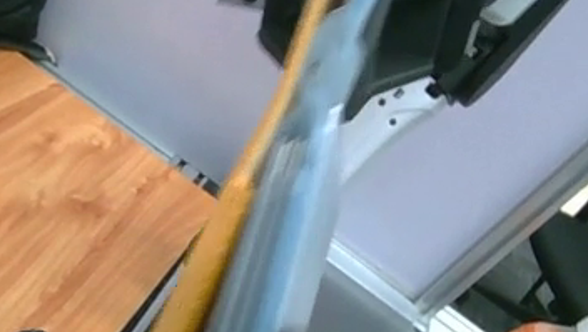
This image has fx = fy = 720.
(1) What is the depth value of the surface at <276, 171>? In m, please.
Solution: 0.107
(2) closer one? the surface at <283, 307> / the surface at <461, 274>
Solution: surface at <283, 307>
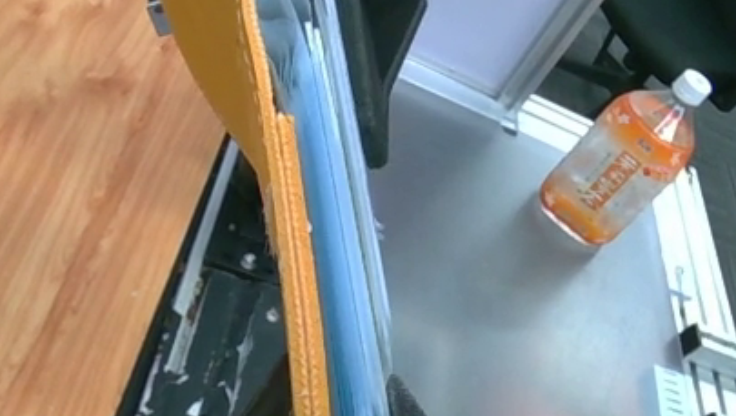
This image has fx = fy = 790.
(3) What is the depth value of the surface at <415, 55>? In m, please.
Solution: 0.953
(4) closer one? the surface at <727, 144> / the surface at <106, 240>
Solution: surface at <106, 240>
